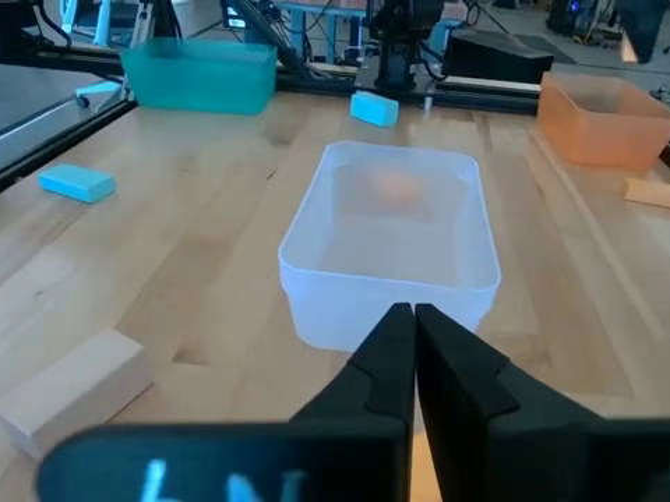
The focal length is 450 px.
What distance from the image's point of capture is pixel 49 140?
0.534 metres

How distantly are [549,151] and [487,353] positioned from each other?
0.578m

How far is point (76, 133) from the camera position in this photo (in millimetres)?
555

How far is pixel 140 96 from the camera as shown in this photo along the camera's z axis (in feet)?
2.103

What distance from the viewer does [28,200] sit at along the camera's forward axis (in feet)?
1.425

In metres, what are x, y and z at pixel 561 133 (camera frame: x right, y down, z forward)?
(0.302, -0.157, 0.565)

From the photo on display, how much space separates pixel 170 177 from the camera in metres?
0.476

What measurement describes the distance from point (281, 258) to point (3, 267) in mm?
237

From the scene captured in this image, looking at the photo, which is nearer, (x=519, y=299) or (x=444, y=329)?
(x=444, y=329)

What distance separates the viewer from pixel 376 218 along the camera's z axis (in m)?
0.420

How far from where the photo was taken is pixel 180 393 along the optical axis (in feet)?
0.864

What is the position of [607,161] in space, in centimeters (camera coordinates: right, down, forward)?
(34.7, -11.5, 53.4)

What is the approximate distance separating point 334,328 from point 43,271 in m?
0.228

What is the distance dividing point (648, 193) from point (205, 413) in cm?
48.8

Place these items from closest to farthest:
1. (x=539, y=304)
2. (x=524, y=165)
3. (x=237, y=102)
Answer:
(x=539, y=304) < (x=524, y=165) < (x=237, y=102)

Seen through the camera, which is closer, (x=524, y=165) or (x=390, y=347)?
(x=390, y=347)

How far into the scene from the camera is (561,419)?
0.054 m
